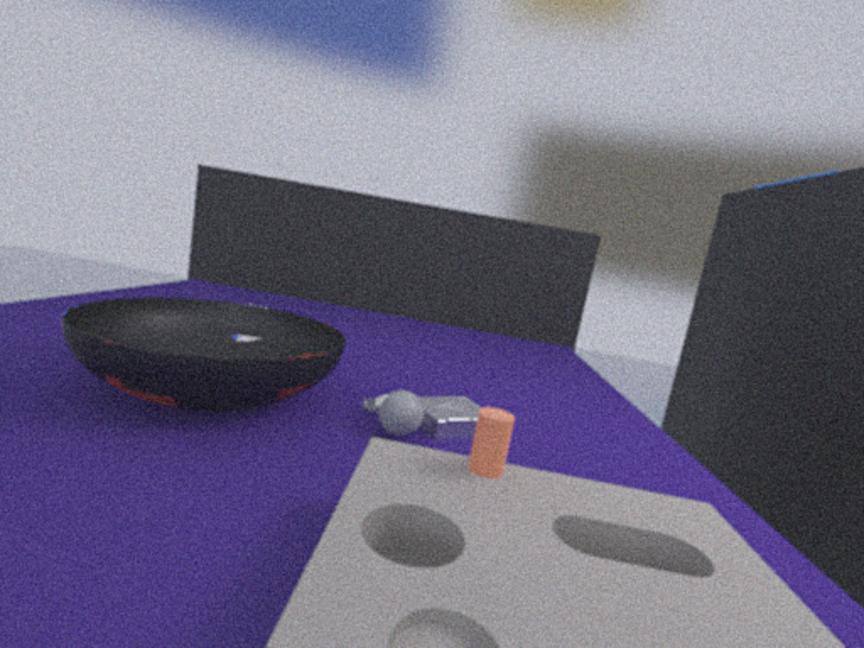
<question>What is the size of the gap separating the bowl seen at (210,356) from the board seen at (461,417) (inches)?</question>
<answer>3</answer>
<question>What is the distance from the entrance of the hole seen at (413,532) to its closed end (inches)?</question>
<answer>1</answer>
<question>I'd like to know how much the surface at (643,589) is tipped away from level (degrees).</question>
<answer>0</answer>
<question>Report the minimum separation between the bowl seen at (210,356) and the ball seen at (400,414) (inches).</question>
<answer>2</answer>
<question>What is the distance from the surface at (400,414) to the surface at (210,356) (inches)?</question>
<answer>10</answer>
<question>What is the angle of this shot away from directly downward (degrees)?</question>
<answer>81</answer>
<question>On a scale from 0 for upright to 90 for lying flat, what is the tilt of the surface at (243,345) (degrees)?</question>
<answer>52</answer>
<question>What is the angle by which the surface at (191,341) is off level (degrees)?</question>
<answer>38</answer>
